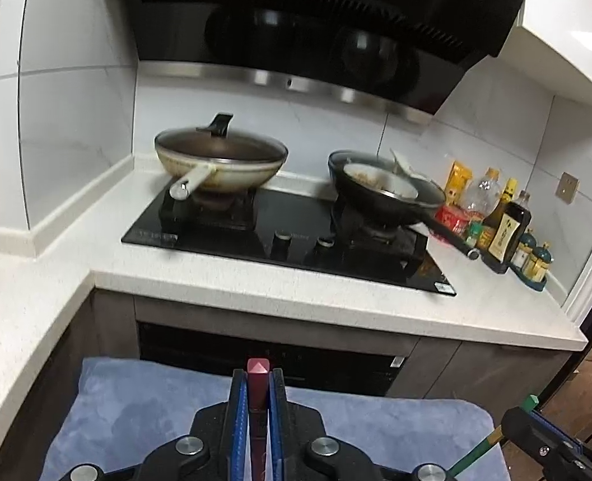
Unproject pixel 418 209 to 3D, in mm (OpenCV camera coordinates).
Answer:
(273, -75, 733)

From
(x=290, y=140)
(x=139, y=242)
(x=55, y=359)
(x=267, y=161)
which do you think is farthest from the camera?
(x=290, y=140)

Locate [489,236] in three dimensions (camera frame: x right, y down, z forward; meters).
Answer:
(0.628, -0.032, 0.996)

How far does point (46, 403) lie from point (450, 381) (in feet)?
2.888

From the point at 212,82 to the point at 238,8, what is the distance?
0.937 feet

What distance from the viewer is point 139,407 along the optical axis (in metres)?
0.392

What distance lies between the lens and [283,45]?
811 millimetres

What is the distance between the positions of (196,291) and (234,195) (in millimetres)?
349

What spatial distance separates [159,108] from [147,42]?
239 millimetres

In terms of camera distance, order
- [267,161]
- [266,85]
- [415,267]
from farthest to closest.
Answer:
[266,85], [415,267], [267,161]

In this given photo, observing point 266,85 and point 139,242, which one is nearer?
point 139,242

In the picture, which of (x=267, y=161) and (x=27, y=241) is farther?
(x=267, y=161)

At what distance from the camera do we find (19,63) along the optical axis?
37.4cm

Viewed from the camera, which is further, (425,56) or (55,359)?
(425,56)

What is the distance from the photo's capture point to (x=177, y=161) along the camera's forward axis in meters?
0.678

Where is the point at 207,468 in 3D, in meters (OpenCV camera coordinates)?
(-0.020, 0.053, 0.065)

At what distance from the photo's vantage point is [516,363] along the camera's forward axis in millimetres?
759

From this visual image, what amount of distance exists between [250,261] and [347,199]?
0.992 ft

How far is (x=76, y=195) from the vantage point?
0.682 meters

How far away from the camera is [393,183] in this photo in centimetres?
94.1

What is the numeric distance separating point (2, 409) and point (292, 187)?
0.966 metres

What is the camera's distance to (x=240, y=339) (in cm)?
65.7

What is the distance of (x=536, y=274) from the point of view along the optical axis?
932 millimetres
